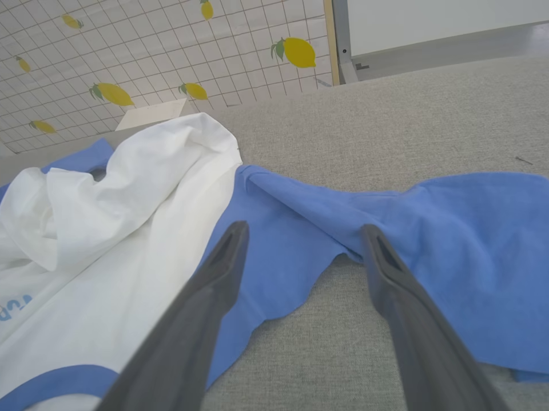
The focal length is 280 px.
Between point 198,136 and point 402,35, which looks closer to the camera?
point 198,136

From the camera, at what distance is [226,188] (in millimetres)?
245

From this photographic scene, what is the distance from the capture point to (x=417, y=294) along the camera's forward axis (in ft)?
0.238

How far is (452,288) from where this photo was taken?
13.9cm

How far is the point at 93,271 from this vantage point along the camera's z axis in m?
0.227

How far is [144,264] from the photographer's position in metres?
0.220

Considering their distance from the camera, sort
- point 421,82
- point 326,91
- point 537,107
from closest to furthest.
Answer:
point 537,107 < point 421,82 < point 326,91

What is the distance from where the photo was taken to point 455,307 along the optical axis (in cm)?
13.6

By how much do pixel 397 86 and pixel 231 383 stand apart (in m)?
0.336

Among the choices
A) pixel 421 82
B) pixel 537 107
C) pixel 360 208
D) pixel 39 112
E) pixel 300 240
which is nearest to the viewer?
pixel 360 208

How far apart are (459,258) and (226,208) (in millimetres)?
163

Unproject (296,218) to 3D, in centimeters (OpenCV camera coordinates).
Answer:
(1.7, 1.0, 20.3)

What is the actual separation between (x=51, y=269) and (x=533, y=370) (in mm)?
295

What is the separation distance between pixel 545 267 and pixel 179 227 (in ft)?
0.765

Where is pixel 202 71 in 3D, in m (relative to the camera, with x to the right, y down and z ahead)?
(-0.206, -0.391, 0.832)

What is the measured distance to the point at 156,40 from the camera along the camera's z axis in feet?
2.520

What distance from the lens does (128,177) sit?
0.226 m

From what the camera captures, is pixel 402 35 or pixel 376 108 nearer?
pixel 376 108

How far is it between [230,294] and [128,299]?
15.8cm

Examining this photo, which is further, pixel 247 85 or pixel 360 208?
pixel 247 85

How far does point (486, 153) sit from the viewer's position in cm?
22.4

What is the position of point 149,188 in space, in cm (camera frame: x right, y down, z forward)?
(-10.1, -1.4, 23.7)

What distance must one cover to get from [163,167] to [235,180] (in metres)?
0.062
